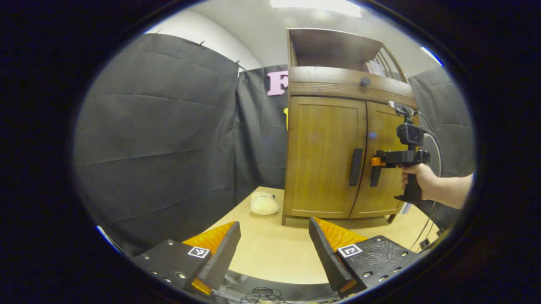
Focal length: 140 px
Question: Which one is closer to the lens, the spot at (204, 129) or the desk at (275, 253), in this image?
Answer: desk at (275, 253)

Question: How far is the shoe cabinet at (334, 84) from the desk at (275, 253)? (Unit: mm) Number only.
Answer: 718

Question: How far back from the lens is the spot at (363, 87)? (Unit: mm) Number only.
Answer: 329

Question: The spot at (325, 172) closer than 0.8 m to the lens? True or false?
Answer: True

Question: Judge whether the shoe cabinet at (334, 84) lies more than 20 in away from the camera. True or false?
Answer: False

